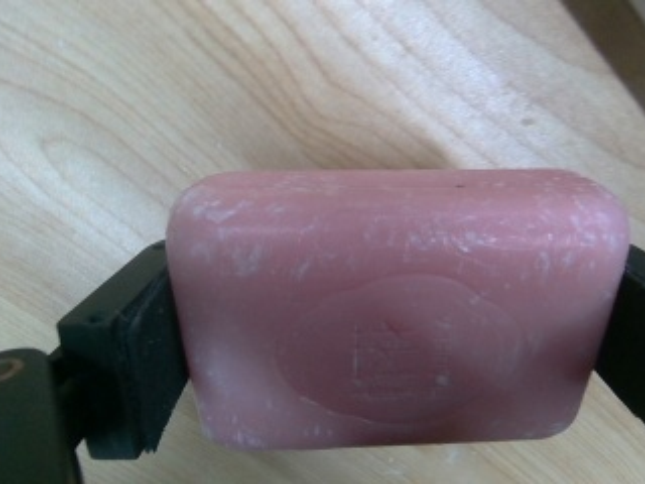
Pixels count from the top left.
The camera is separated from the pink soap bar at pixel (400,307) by 67 mm.
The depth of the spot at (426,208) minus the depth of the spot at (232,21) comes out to -47 mm.
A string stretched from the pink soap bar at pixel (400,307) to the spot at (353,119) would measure 65 mm.
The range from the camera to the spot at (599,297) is 67 mm.
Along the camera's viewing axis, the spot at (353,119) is 116 mm out.
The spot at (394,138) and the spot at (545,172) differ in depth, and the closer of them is the spot at (545,172).
